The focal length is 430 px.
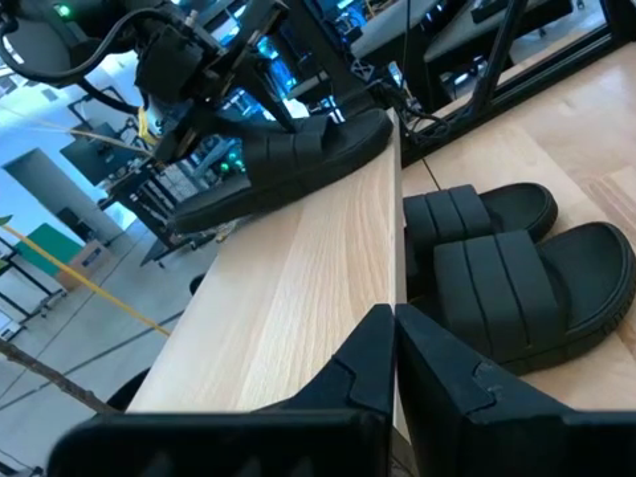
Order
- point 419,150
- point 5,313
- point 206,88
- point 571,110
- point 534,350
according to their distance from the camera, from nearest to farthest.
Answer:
point 534,350
point 206,88
point 571,110
point 419,150
point 5,313

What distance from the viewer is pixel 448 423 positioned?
6.2cm

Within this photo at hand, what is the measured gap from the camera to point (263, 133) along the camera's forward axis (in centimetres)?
40.1

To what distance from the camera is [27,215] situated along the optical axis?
4621 millimetres

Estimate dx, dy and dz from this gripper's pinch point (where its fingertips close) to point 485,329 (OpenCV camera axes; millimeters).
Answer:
(94, 40, 169)

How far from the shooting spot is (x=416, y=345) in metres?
0.079

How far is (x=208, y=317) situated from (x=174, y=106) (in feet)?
0.605

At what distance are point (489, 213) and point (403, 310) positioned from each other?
349 millimetres

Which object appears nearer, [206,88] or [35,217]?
[206,88]

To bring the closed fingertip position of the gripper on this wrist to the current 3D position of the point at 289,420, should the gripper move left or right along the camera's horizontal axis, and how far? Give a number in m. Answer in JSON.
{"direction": "left", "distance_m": 0.020}

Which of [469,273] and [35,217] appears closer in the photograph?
[469,273]

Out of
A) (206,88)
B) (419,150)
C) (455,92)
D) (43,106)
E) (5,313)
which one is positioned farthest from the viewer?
(5,313)

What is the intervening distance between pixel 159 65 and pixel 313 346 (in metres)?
0.251

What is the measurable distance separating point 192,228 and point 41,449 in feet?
10.017

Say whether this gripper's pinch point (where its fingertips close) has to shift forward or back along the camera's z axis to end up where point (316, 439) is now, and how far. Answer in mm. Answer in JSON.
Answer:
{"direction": "back", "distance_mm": 74}

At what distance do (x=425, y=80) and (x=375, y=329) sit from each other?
3.303 feet

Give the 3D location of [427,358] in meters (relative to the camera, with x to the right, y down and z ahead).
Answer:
(0.019, 0.021, 0.073)

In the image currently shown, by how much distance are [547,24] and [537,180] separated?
0.548 meters

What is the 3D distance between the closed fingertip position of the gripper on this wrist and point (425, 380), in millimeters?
36

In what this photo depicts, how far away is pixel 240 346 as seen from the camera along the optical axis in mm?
271

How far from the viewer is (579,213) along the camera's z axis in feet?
1.225

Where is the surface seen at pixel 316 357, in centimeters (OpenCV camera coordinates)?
(-0.1, 5.8, 21.1)

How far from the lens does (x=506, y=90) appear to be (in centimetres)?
64.4

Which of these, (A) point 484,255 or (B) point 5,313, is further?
(B) point 5,313

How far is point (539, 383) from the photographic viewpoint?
278 mm

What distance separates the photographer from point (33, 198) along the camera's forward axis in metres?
4.679

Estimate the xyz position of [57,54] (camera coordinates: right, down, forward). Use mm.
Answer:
(-190, -134, 328)
